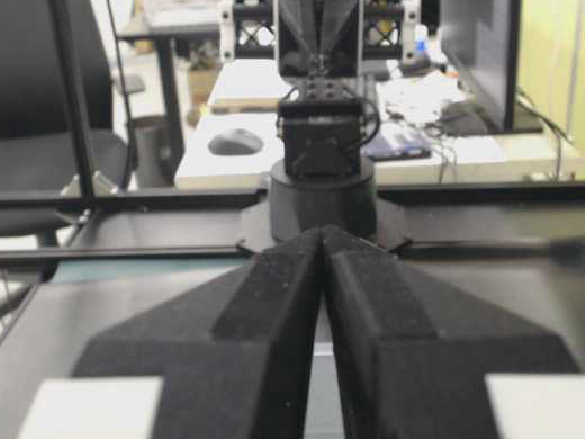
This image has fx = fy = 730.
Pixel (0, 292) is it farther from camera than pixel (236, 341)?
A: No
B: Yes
B
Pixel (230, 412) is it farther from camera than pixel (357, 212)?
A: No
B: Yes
A
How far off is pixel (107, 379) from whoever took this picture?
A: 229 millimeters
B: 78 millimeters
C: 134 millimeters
B
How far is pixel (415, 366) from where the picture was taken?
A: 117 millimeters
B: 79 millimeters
B
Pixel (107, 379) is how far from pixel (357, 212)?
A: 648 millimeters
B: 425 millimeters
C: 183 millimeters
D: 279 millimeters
A
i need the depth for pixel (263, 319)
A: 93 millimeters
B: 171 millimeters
A
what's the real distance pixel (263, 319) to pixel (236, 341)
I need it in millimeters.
9 millimeters
